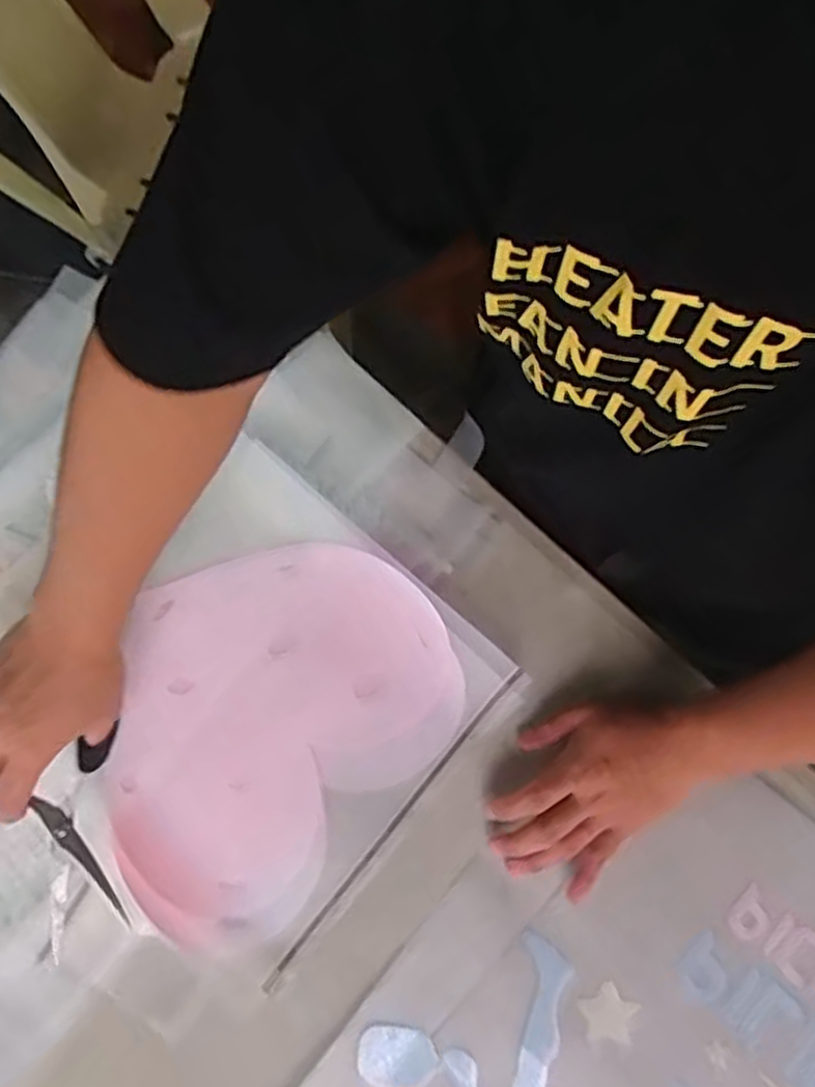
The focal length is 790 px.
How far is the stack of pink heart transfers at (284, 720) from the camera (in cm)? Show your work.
Edge pixels: (266, 550), (266, 939)
Physical size ≈ 29.5 cm
Apparent size = 939 − 550 = 389 px
Depth = focal length × physical size ÷ apparent size = 790 × 29.5 ÷ 389 = 59.9 cm
